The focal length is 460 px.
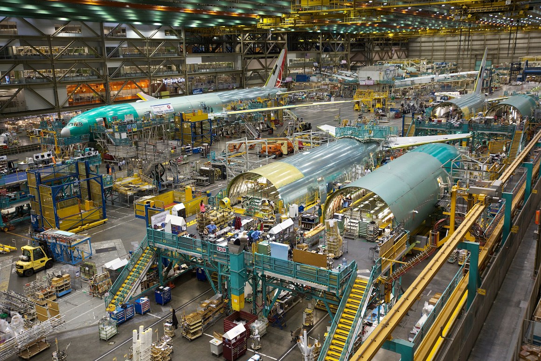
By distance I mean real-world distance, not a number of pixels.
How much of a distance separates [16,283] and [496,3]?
52.0 metres

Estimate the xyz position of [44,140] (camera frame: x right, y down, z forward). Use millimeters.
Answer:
(-24161, -4239, 49625)

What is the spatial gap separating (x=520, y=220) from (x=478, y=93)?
137 feet

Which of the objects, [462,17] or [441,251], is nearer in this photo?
[441,251]

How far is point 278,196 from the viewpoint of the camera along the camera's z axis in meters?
30.7

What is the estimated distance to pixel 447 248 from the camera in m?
18.8

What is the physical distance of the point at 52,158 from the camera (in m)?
40.5

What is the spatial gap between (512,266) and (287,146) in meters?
30.3

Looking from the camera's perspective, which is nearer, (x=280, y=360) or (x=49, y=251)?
(x=280, y=360)

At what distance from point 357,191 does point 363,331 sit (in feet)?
37.6

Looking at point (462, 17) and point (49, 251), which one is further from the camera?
point (462, 17)

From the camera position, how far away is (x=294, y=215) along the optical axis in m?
27.9

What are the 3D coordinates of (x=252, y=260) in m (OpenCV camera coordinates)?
(-0.83, 3.69, 21.33)

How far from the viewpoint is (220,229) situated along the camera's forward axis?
2594cm

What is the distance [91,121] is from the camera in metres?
50.6

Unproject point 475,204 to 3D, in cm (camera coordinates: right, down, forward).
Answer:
(1103, 131, 2503)

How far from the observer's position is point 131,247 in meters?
30.8

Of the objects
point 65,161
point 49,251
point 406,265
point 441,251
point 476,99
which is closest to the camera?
point 441,251

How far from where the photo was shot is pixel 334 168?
3569 cm

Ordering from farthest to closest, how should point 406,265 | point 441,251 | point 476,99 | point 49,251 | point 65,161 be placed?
point 476,99 → point 65,161 → point 49,251 → point 406,265 → point 441,251

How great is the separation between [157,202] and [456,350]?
76.8ft

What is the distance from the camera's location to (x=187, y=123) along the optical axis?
57031mm

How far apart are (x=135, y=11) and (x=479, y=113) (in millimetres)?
43702
